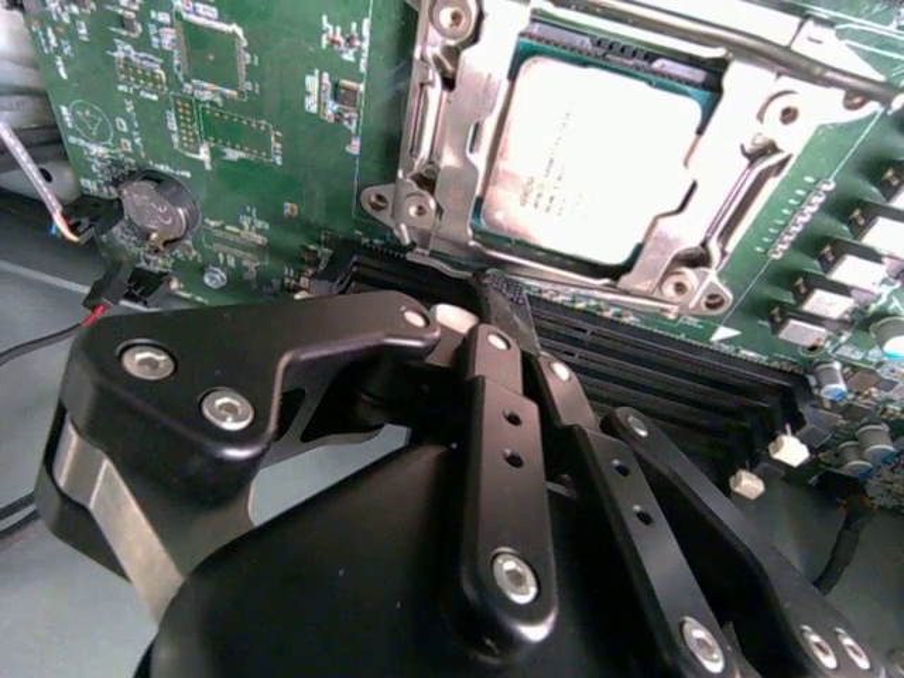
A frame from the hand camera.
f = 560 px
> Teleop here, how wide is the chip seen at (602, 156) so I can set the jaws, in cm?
About 4.4 centimeters
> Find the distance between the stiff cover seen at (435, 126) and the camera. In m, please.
About 0.128 meters
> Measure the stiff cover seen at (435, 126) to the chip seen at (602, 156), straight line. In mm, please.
About 38 millimeters
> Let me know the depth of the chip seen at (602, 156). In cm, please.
About 12.2 centimeters
